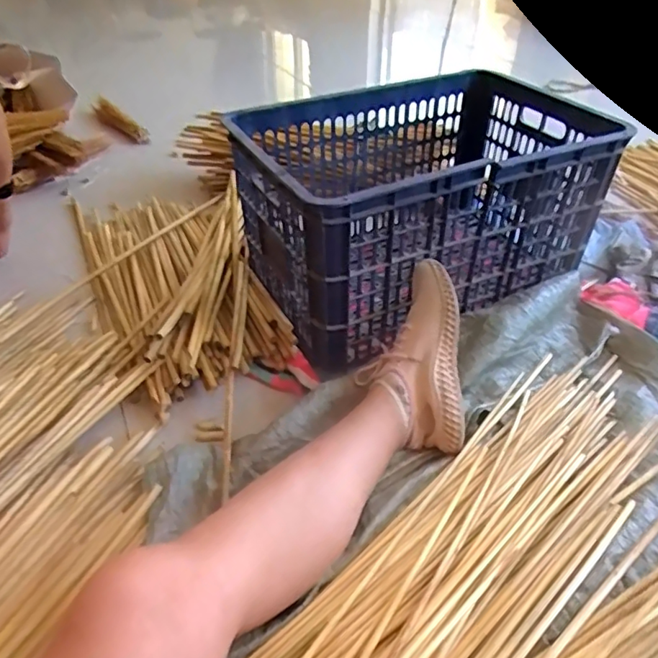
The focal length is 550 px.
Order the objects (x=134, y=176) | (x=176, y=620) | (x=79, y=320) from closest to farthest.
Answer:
(x=176, y=620) < (x=79, y=320) < (x=134, y=176)

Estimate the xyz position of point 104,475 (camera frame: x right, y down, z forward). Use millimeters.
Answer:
(-270, 177, 662)

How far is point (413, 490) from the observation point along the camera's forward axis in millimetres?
621

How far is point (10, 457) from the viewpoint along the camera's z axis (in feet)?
2.116

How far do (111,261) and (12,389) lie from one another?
30.2cm

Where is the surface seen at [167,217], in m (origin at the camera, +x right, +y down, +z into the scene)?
(-0.328, -0.227, 1.113)

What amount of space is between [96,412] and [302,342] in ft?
0.960

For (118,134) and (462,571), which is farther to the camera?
(118,134)

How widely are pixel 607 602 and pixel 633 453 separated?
19.3 cm

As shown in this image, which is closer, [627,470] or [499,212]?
[627,470]

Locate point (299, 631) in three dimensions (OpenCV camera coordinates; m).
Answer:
(-0.028, 0.281, 0.509)

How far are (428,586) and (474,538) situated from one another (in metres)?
0.070

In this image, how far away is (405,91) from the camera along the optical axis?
2.968 feet

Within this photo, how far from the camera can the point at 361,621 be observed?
505 mm

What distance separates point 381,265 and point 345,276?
0.054 metres

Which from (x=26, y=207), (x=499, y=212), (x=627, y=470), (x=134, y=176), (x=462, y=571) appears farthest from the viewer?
(x=134, y=176)

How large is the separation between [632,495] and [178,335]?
0.589m

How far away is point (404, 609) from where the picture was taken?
1.657 feet

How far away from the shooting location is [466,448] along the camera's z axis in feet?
2.146

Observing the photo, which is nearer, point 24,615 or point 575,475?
point 24,615

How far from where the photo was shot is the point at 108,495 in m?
0.639

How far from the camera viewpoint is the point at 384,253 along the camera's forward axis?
0.678 meters

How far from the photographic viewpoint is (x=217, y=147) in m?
1.237
